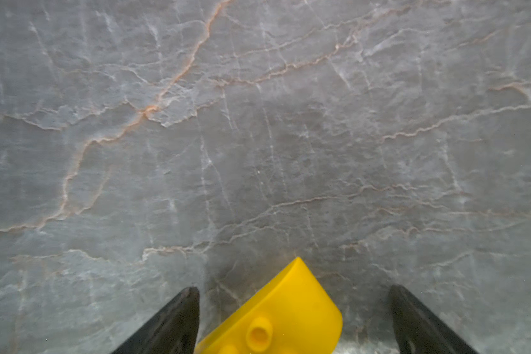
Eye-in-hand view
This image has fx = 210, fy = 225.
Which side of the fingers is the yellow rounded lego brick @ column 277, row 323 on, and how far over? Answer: Left 0.7 centimeters
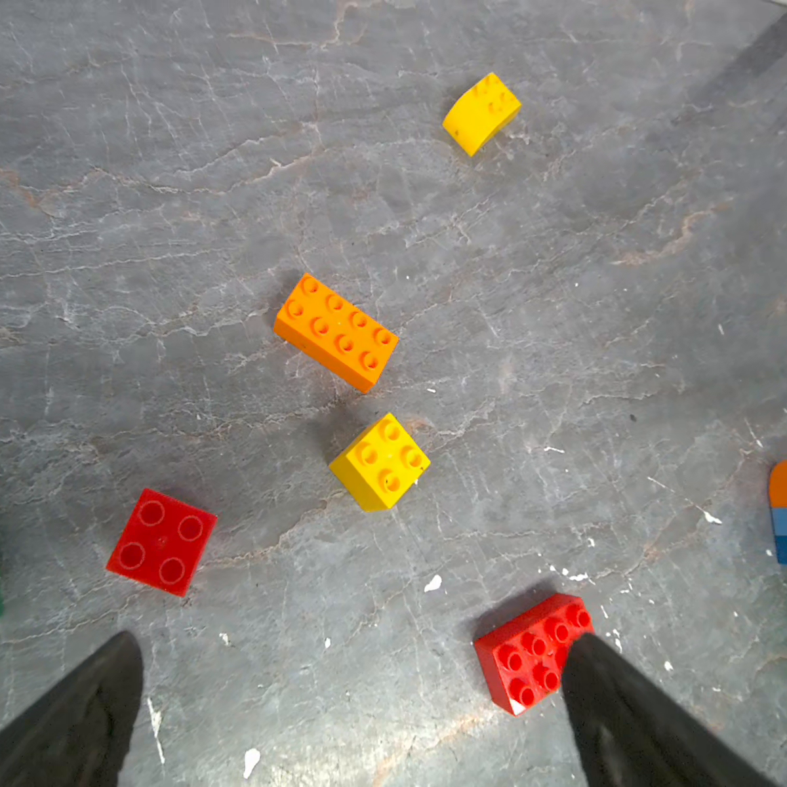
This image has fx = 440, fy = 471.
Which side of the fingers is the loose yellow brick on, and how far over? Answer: Right 1.1 centimeters
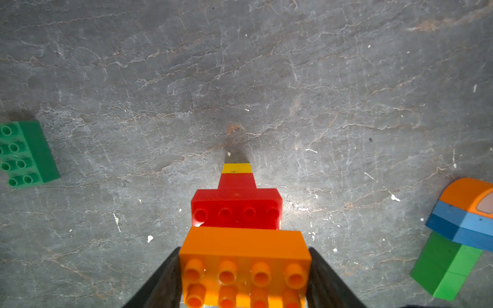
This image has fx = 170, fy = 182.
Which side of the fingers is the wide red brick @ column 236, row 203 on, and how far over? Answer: Left 0.6 centimeters
